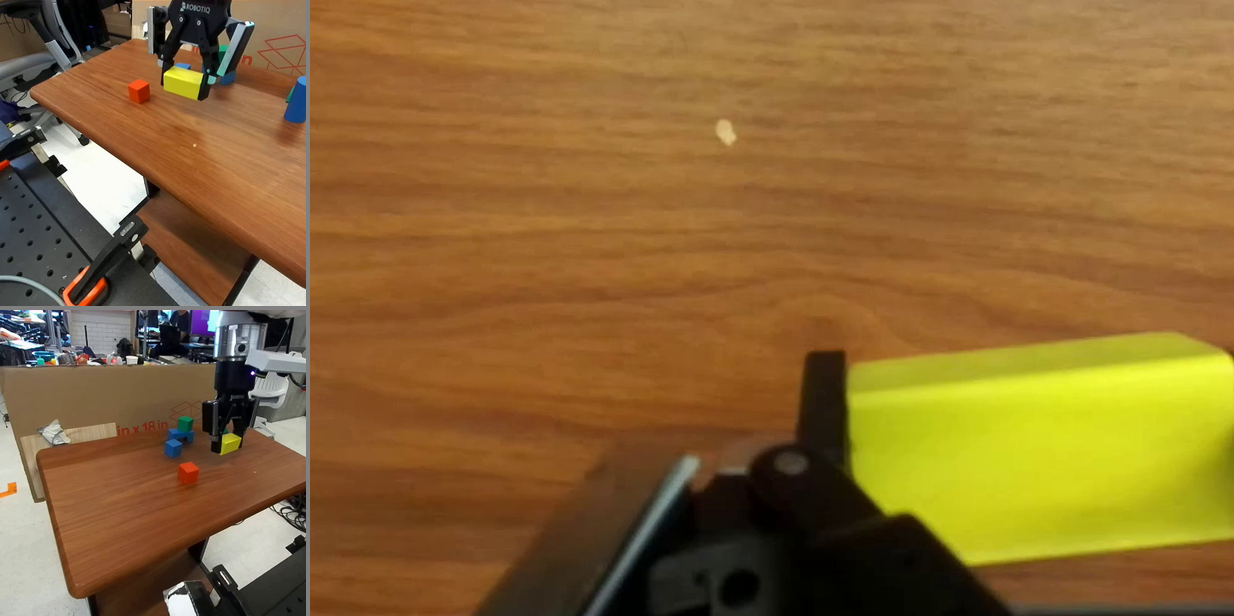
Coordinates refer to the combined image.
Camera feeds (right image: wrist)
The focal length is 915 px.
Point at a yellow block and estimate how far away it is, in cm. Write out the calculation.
Location: (1050, 456)
Endpoints: (1037, 345), (1059, 557)
Apparent size = √((1059 - 1037)² + (557 - 345)²) = 213 px
True size ≈ 3.5 cm
Distance from the camera = focal length × true size / apparent size = 915 × 3.5 / 213 = 15.0 cm
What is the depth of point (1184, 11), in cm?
21.6
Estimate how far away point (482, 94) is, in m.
0.209
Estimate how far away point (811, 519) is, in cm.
10.8
